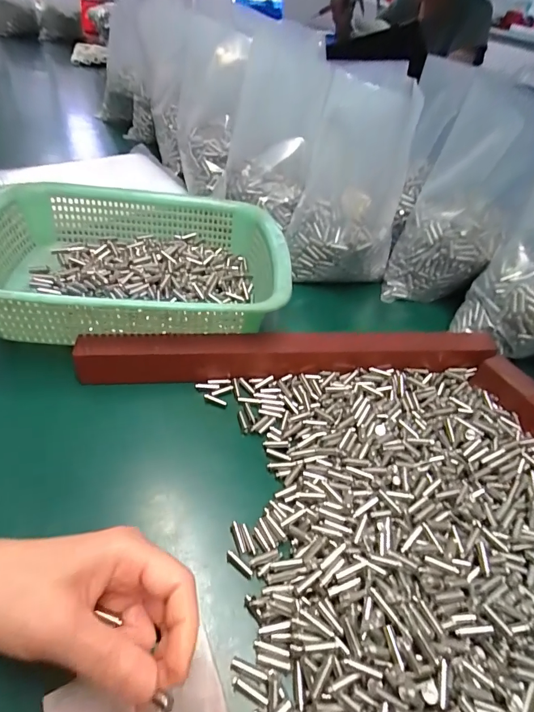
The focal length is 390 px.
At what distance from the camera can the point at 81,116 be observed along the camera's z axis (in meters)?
1.344

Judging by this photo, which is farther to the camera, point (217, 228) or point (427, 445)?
point (217, 228)

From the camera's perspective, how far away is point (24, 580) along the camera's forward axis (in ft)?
0.564

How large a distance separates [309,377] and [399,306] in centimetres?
20.6

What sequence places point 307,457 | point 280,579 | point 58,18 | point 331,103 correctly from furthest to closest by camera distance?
point 58,18 → point 331,103 → point 307,457 → point 280,579

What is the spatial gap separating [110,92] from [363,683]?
3.150ft

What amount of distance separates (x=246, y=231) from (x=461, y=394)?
1.004 feet

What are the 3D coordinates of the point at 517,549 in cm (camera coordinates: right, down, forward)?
(18.3, 14.1, 28.4)

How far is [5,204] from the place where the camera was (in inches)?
15.87

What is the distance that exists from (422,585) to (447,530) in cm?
5.3

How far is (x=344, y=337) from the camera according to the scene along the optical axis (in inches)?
14.80

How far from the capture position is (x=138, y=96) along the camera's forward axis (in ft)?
2.271

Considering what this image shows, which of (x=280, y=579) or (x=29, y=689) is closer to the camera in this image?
(x=29, y=689)

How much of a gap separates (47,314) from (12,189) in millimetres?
201

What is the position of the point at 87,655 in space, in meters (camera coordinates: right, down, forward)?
(-0.075, 0.126, 0.163)

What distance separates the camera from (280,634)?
0.229 meters

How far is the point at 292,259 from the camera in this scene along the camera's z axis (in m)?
0.480

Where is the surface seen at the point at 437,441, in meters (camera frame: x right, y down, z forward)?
(0.142, 0.071, 0.325)

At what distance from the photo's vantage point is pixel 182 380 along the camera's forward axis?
1.178 feet

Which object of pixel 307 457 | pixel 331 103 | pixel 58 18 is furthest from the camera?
pixel 58 18

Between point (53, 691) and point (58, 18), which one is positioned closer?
point (53, 691)

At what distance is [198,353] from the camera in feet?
1.106

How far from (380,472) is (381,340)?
0.439 ft
